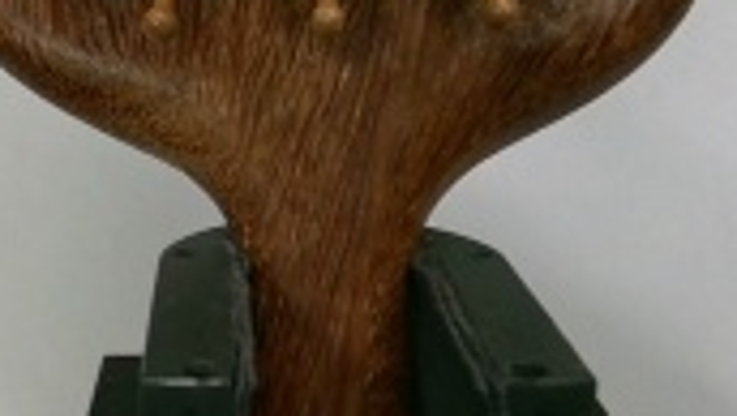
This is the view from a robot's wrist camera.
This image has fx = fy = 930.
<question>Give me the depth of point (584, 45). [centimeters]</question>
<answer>It's 9.3 centimeters away.</answer>
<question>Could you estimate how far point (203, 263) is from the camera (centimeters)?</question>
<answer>That's 9.0 centimeters.</answer>
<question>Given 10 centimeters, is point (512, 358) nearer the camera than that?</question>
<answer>Yes</answer>
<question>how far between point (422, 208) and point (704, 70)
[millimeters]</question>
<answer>174 millimeters or so.</answer>
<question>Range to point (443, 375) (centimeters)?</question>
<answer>Maybe 8.3 centimeters.</answer>
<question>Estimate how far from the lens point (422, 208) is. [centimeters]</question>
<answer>Roughly 9.3 centimeters from the viewpoint.</answer>
